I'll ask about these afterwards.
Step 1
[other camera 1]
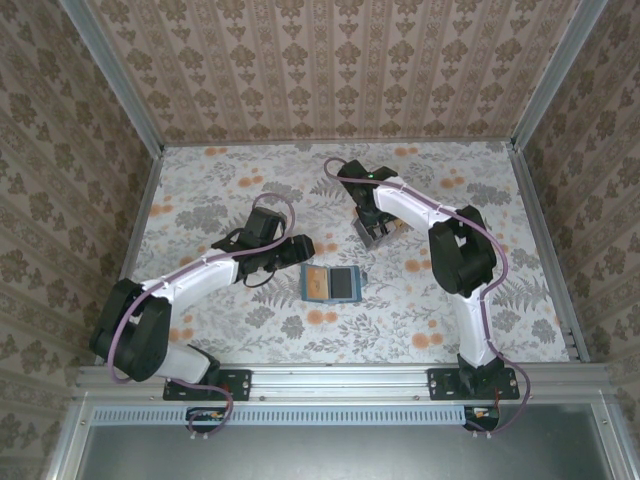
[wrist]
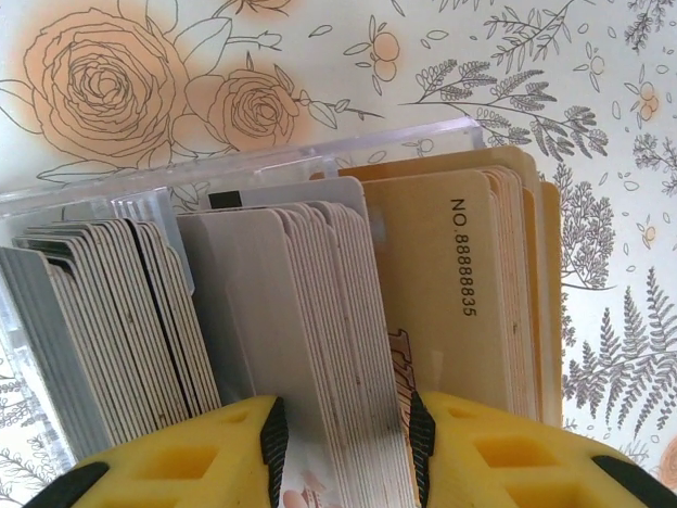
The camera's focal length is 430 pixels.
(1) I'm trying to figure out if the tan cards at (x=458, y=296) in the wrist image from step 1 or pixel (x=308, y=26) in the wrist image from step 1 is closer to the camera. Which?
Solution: the tan cards at (x=458, y=296) in the wrist image from step 1
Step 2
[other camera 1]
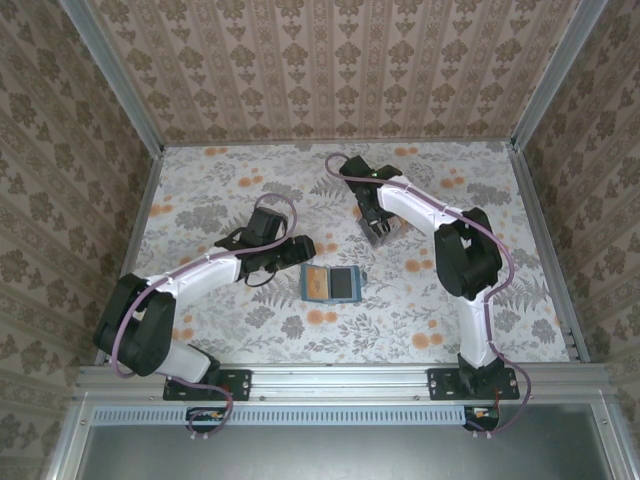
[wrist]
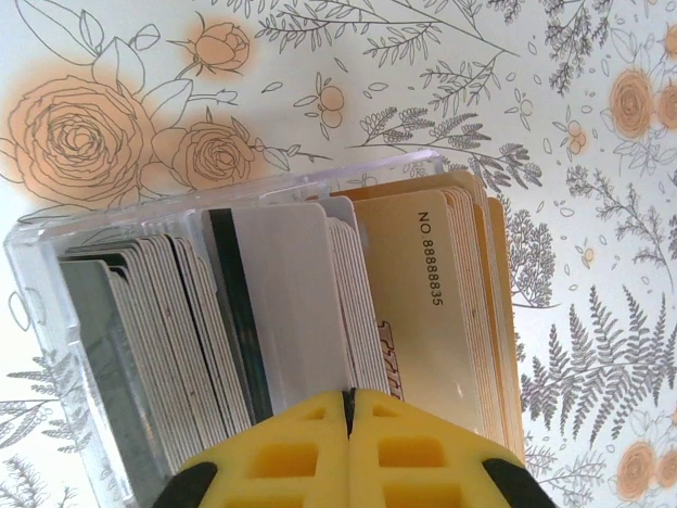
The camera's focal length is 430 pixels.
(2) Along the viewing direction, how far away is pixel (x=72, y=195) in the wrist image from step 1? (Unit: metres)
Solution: 0.119 metres
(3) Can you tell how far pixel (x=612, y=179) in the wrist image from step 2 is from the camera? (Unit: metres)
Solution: 0.245 metres
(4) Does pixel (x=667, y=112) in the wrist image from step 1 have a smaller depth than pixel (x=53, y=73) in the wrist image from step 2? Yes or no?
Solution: no
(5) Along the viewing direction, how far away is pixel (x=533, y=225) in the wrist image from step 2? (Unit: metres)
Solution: 0.222 metres
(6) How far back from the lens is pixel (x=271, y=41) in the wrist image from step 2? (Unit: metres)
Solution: 0.158 metres
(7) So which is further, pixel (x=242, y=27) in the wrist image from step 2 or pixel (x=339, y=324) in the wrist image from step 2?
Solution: pixel (x=242, y=27) in the wrist image from step 2
